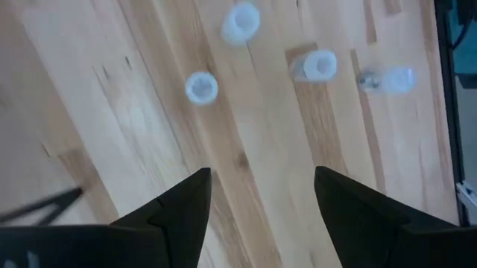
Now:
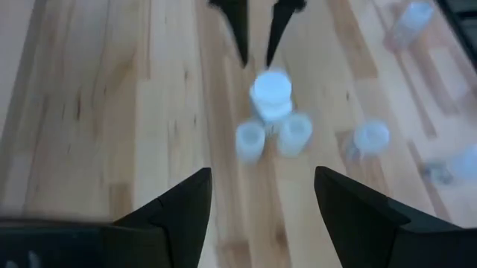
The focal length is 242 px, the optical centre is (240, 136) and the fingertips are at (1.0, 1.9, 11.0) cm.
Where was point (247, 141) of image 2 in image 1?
[200, 93]
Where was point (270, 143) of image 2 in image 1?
[221, 79]
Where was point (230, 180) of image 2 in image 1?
[188, 123]
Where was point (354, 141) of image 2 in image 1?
[304, 69]
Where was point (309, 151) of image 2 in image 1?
[260, 77]
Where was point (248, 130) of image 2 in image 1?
[199, 83]
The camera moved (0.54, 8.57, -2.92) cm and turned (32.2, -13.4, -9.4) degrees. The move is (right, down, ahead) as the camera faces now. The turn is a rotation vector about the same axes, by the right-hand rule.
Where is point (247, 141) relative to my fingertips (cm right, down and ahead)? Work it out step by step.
In image 1: (200, 93)
Lens distortion: small
With the camera's turn undone = (200, 93) rotated by (-32.2, 13.4, 9.4) degrees = (254, 233)
Shift in y = 233 - 141 = 92 px
Pixels from centre = 233 - 136 = 97 px
Depth = (focal length * move down - pixels from centre * move ahead) / shift = (242 * 8.57 - 97 * (-2.92)) / 92 = (2073.94 - (-283.24)) / 92 = 2357.18 / 92 = 25.6 cm
Right of the camera = (x - centre x) * depth / focal length = (247 - 240) * 25.6 / 242 = 0.7 cm
Down from the camera = (y - centre y) * depth / focal length = (141 - 136) * 25.6 / 242 = 0.5 cm
Offset = (right, down, depth) - fingertips = (0.7, 0.5, 25.6) - (1.0, 1.9, 11.0) = (-0.3, -1.4, 14.6) cm
Would closing now pinch that exact spot? no
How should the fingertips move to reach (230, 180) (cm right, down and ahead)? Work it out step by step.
In image 1: (188, 123)
Lens distortion: small
With the camera's turn undone = (188, 123) rotated by (-32.2, 13.4, 9.4) degrees = (234, 264)
Shift in y = 264 - 180 = 84 px
Pixels from centre = 264 - 136 = 128 px
Depth = (focal length * move down - pixels from centre * move ahead) / shift = (242 * 8.57 - 128 * (-2.92)) / 84 = (2073.94 - (-373.76)) / 84 = 2447.7 / 84 = 29.1 cm
Right of the camera = (x - centre x) * depth / focal length = (230 - 240) * 29.1 / 242 = -1.2 cm
Down from the camera = (y - centre y) * depth / focal length = (180 - 136) * 29.1 / 242 = 5.3 cm
Offset = (right, down, depth) - fingertips = (-1.2, 5.3, 29.1) - (1.0, 1.9, 11.0) = (-2.2, 3.4, 18.1) cm
Would closing now pinch that exact spot? no
